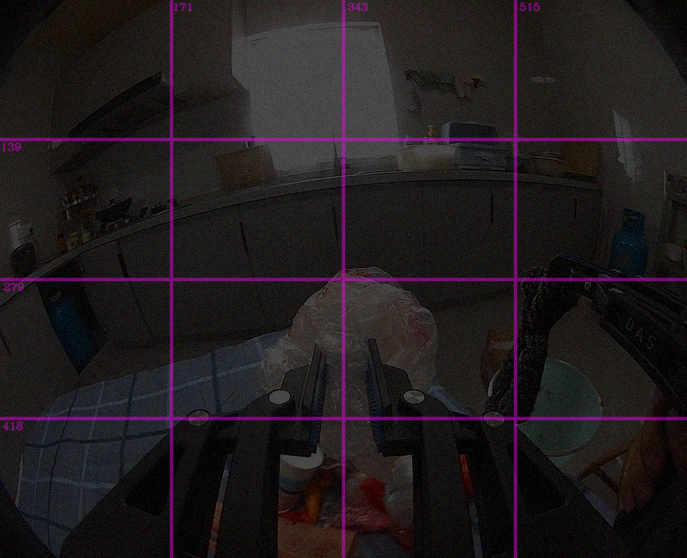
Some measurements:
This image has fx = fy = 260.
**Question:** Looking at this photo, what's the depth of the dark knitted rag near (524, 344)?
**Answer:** 16 centimeters.

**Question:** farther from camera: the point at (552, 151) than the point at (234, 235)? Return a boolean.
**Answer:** True

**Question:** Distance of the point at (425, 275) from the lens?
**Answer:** Somewhere near 133 centimeters.

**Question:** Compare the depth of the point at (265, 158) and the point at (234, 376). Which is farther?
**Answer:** I'd go with the point at (265, 158).

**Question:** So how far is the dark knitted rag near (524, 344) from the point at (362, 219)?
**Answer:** Close to 107 centimeters.

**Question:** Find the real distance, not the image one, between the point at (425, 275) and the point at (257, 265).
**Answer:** It comes to 84 centimeters.

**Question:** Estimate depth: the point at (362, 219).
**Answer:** About 118 centimeters.

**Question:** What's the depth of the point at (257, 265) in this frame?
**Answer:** The depth is 122 centimeters.

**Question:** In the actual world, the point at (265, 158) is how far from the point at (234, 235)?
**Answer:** Close to 58 centimeters.

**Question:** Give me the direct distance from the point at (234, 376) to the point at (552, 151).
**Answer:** 269 centimeters

